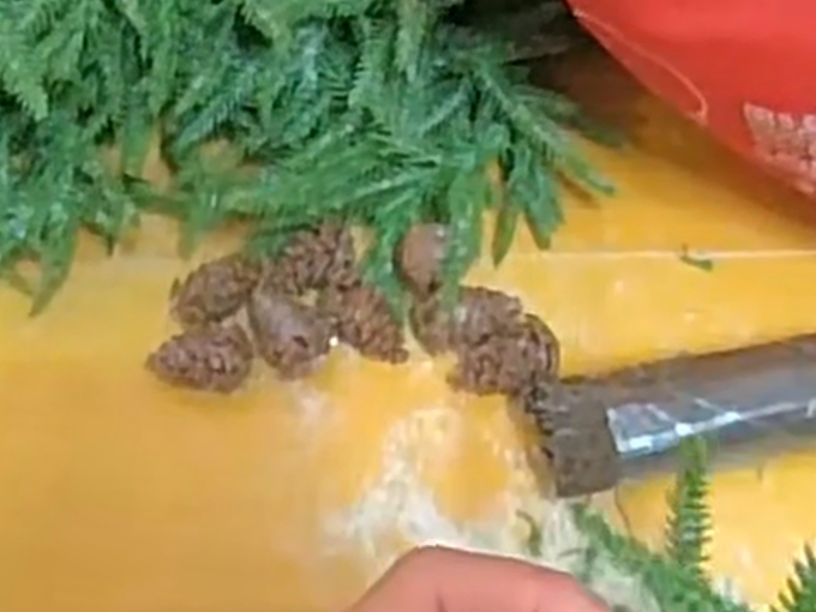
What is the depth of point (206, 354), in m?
0.418
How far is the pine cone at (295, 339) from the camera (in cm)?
43.1
